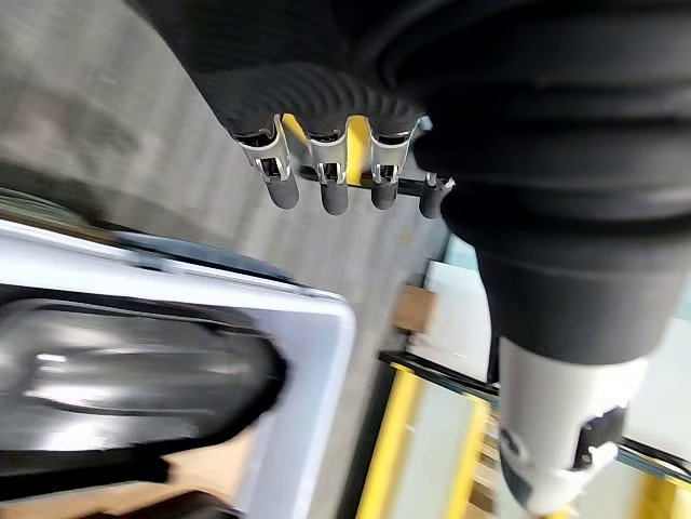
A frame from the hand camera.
### Please report the distance between the lens and the spot at (131,319).
(a) 28.7 centimetres
(b) 3.7 centimetres
(c) 14.5 centimetres
(d) 7.3 centimetres
a

### What depth does the camera see the spot at (138,254) at?
(a) 21.4 centimetres
(b) 15.2 centimetres
(c) 7.7 centimetres
(d) 10.8 centimetres
a

### How far into the scene is the spot at (54,329), counting from the camera?
(a) 5.8 centimetres
(b) 12.0 centimetres
(c) 24.6 centimetres
(d) 50.5 centimetres
c

### The spot at (46,359) is how far from the camera?
(a) 12.6 centimetres
(b) 24.6 centimetres
(c) 48.0 centimetres
(d) 6.5 centimetres
b

### depth from camera for the spot at (510,479)
(a) 15.6 centimetres
(b) 11.0 centimetres
(c) 5.5 centimetres
(d) 7.8 centimetres
d

### Say how far the spot at (510,479) is from the spot at (131,319).
(a) 20.7 centimetres
(b) 30.6 centimetres
(c) 45.3 centimetres
(d) 67.0 centimetres
b

### Less than 60 centimetres from the camera: is that where the spot at (228,463) is?
(a) Yes
(b) No
a

